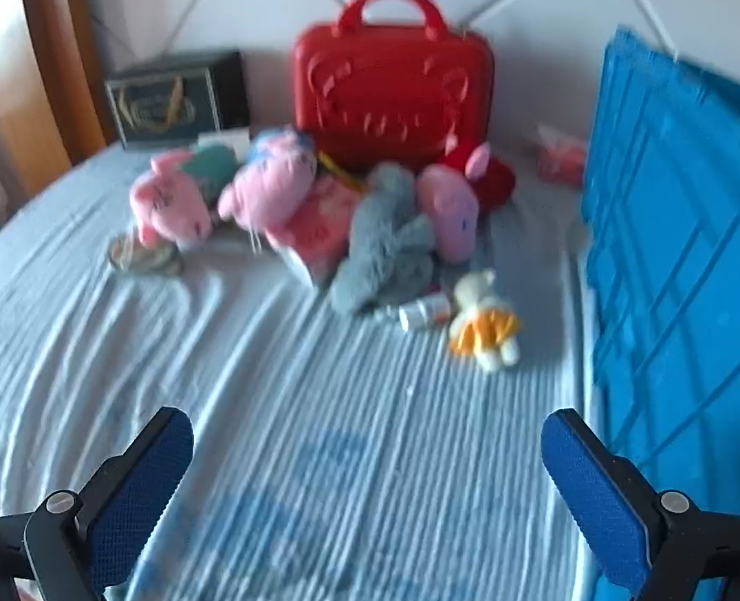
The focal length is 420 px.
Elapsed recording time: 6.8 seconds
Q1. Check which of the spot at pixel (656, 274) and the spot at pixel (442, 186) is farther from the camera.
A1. spot at pixel (442, 186)

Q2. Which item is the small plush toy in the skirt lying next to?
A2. The small plush toy is lying next to a small white cylindrical container.

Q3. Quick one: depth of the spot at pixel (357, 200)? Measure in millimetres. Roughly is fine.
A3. 500

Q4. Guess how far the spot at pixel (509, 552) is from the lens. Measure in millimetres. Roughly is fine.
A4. 289

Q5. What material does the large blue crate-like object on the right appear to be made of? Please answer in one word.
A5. Plastic

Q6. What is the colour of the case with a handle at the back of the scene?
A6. The case with a handle is red.

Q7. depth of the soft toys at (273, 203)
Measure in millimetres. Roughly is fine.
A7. 433

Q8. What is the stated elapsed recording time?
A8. The stated elapsed recording time is 6.8 seconds.

